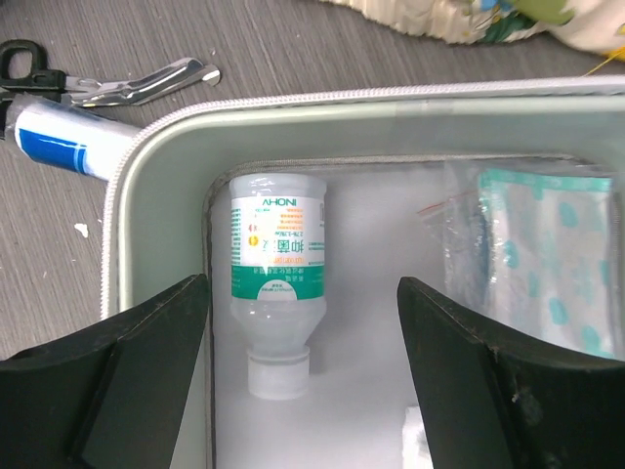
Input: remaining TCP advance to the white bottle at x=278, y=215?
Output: Approx. 3.0 cm
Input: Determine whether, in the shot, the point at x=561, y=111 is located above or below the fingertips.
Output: Above
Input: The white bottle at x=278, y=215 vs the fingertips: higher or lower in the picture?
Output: Higher
